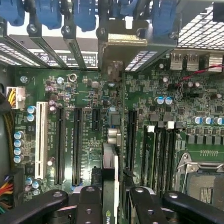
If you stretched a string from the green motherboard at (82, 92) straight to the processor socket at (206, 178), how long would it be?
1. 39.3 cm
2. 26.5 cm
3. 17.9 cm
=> 3.
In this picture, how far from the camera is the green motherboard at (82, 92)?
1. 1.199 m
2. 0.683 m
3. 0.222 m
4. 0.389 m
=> 3.
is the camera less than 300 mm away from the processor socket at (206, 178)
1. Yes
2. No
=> 1.
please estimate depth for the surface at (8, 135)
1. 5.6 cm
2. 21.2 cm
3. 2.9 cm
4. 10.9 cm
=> 2.
